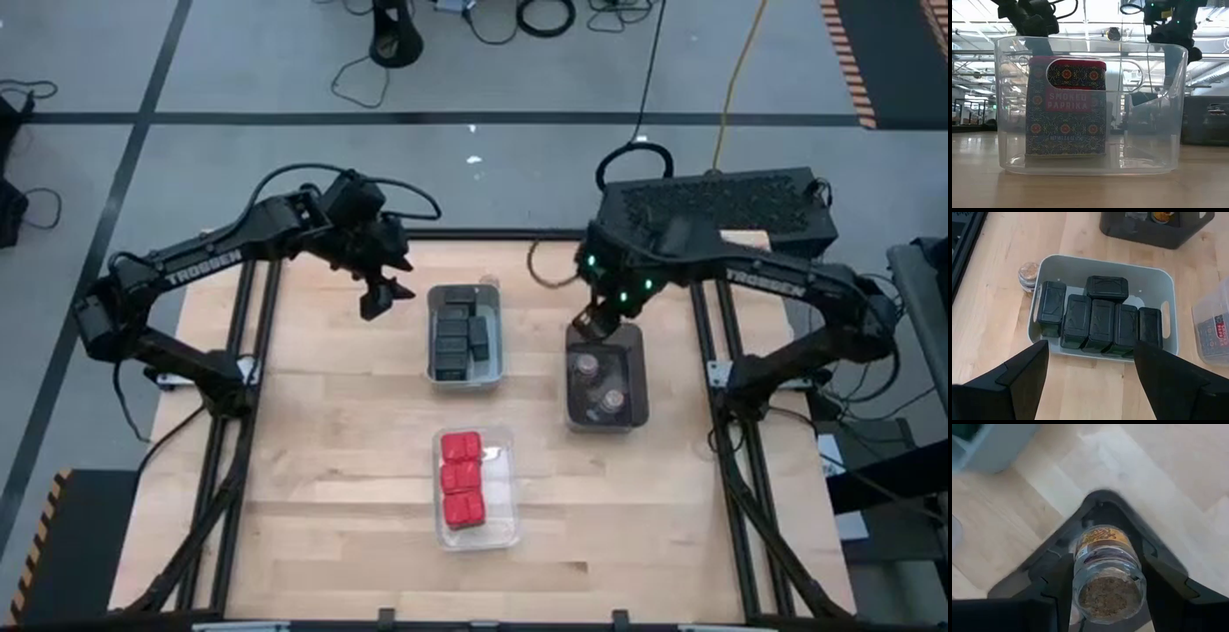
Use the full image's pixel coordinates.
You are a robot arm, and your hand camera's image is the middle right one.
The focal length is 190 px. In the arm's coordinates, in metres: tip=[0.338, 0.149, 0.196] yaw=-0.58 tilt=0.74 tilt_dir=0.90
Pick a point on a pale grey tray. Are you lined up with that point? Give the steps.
Pale grey tray: at (1165, 284)
Where the gripper would land, going straight down: (1071, 377)
Gap right in the picture ~ 0.138 m
Gap up in the picture ~ 0.127 m
Picture right, in the arm's axes = (cos(yaw), sin(yaw)) = (cos(-0.58), sin(-0.58)) = (0.836, -0.548)
Picture up, in the arm's axes = (-sin(yaw), cos(yaw)) = (0.548, 0.836)
Move = gap right * picture right + gap up * picture up = 0.138 * (0.836, -0.548) + 0.127 * (0.548, 0.836) = (0.185, 0.031) m
Target = tip + move = (0.338, 0.149) + (0.185, 0.031) = (0.523, 0.180) m
Distance to move = sqrt(0.185**2 + 0.031**2) = 0.188 m
Lined up (within 0.02 m)? 0.188 >= 0.02, so no
